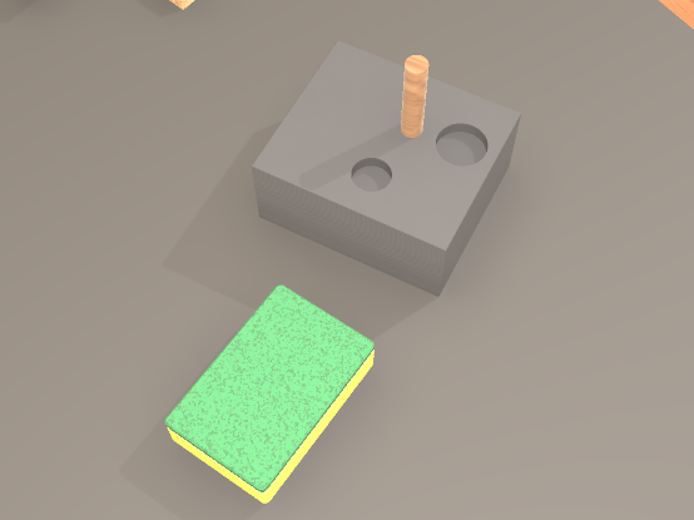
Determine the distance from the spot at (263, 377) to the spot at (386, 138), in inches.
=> 5.8
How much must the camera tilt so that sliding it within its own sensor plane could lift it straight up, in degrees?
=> 60
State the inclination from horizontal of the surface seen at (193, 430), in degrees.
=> 0
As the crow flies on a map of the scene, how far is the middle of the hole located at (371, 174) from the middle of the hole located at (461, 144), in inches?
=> 2.1
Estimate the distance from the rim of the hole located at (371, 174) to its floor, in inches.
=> 0.3
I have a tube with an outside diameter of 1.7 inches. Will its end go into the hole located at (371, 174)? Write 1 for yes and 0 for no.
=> 0
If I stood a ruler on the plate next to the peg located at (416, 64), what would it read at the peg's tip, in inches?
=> 2.1
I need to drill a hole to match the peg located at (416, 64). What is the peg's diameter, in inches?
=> 0.5
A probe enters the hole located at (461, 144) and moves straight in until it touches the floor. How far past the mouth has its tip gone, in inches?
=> 0.3
